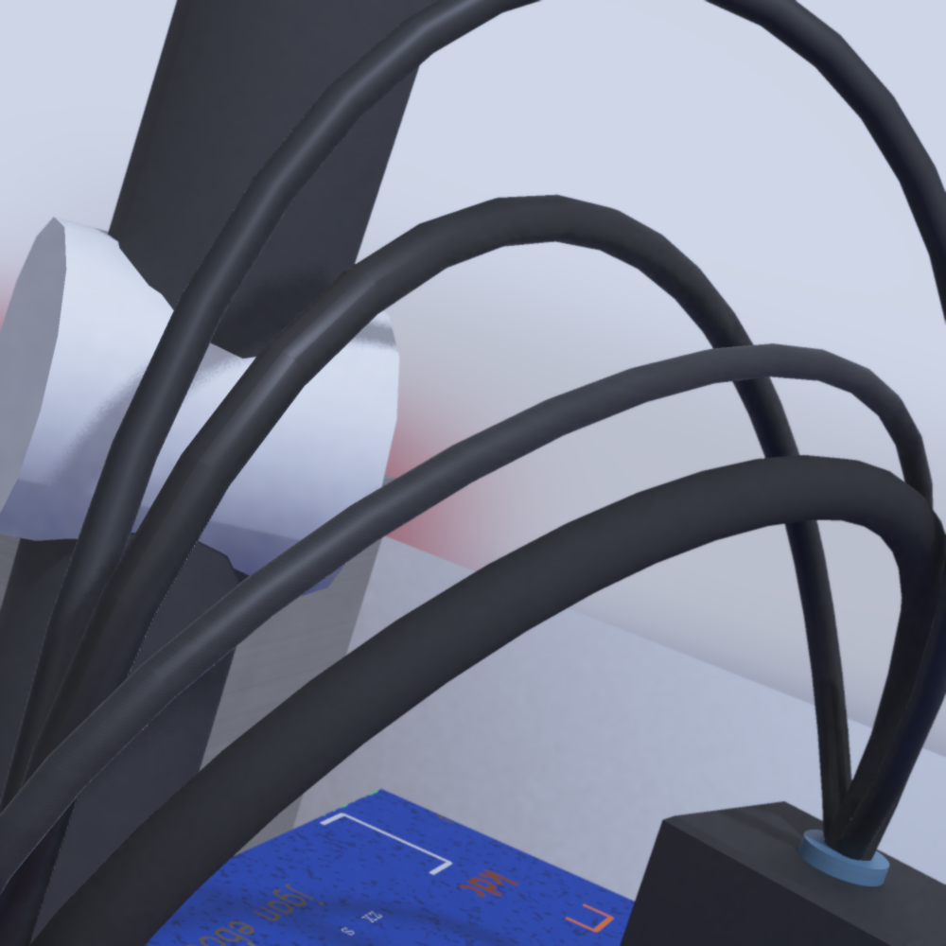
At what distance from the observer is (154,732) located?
17.95 inches

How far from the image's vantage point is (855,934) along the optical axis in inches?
19.60

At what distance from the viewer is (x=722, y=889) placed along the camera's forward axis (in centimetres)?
52.3

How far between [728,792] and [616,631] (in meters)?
1.105

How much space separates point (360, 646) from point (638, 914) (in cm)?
24.2

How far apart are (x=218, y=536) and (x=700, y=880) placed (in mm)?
172

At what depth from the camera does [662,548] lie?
0.360 meters

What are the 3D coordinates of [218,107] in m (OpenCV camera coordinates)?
(-0.055, -0.079, 0.424)

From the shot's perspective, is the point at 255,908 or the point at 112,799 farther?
the point at 255,908

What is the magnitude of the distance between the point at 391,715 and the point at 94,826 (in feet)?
0.523

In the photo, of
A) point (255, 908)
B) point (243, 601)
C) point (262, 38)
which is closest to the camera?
point (243, 601)

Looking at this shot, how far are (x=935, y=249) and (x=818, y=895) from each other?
181 millimetres

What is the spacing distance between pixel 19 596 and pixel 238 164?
11.5 centimetres

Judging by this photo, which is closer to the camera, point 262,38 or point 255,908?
point 262,38

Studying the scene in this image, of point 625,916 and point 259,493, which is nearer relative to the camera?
point 259,493

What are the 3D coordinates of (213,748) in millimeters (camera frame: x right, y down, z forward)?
(-251, 267, 1896)

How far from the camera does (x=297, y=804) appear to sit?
84.58 inches

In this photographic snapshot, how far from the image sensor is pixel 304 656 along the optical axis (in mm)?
2023

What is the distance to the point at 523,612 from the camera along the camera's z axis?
336 mm

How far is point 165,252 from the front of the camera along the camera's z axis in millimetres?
432

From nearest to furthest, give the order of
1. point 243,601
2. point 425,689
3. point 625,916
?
point 243,601
point 425,689
point 625,916

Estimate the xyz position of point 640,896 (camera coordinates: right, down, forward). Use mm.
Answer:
(46, 116, 538)

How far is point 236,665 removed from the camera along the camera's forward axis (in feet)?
6.163
